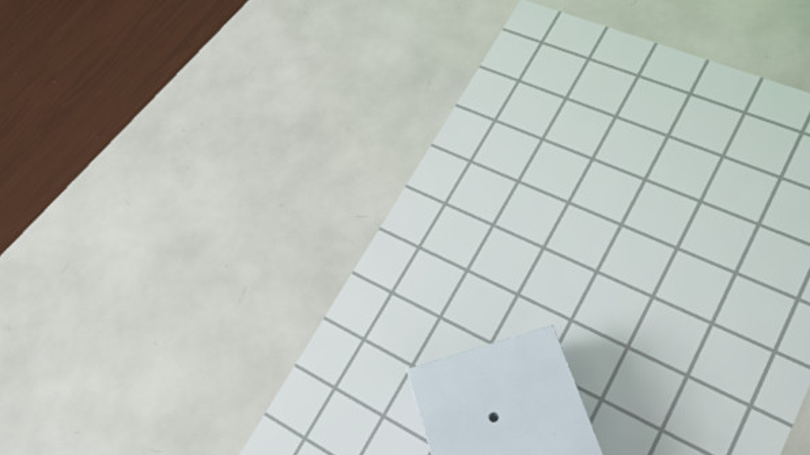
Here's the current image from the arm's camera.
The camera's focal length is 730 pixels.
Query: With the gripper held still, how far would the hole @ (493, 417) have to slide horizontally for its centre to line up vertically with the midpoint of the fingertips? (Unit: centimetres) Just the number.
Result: 7.2
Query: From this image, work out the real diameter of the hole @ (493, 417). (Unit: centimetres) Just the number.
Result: 0.6
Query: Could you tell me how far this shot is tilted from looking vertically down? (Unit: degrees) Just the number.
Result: 26
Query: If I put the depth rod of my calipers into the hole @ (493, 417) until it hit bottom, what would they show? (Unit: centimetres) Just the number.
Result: 1.1
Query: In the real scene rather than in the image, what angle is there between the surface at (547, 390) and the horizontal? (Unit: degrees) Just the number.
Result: 0
